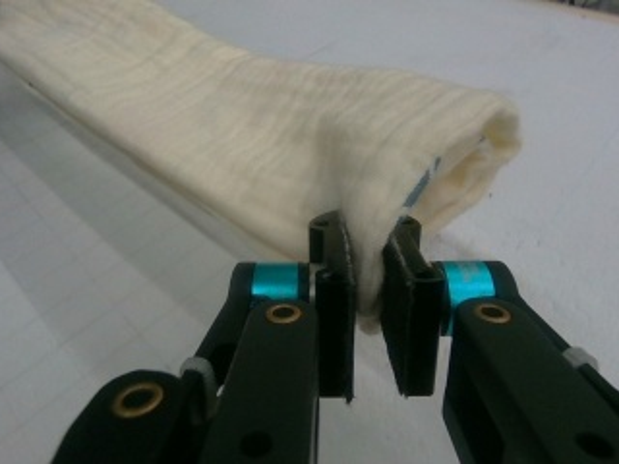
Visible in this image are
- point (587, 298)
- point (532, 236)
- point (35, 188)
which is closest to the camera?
point (587, 298)

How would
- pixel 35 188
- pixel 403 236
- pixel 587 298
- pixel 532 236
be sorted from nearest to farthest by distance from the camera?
pixel 403 236, pixel 587 298, pixel 532 236, pixel 35 188

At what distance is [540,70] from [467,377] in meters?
0.294

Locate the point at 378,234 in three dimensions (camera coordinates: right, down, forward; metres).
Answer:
(0.016, 0.001, 0.096)

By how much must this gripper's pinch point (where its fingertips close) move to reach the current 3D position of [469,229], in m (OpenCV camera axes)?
(0.064, -0.008, 0.082)

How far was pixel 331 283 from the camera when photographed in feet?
0.251

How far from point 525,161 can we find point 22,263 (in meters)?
0.257

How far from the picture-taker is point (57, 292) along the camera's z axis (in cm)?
18.5

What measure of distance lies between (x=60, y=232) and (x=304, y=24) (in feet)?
0.872

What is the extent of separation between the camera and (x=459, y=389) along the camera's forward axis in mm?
69

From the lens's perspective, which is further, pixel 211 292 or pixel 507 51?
pixel 507 51

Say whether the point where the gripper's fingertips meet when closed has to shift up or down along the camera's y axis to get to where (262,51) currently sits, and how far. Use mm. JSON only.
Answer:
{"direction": "up", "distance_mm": 149}

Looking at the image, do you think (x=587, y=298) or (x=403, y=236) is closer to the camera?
(x=403, y=236)

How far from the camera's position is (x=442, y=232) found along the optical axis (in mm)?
194

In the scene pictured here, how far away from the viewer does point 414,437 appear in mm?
136

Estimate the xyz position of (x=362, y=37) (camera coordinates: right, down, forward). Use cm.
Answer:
(4.3, -15.8, 33.9)

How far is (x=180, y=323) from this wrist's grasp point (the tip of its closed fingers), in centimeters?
9.1

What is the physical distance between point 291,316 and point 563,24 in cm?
38.7

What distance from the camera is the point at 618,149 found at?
22.6cm

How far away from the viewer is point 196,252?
0.195 m

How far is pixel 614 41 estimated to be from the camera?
31.1 centimetres

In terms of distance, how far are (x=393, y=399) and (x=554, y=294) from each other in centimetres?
8.1

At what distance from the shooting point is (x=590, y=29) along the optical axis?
32.6 centimetres

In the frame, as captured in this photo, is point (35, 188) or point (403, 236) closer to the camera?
point (403, 236)

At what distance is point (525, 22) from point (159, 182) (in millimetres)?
319

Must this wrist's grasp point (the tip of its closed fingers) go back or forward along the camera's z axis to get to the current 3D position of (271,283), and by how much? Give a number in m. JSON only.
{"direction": "back", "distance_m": 0.032}

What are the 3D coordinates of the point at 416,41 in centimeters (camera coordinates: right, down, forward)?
(8.4, -15.0, 32.8)
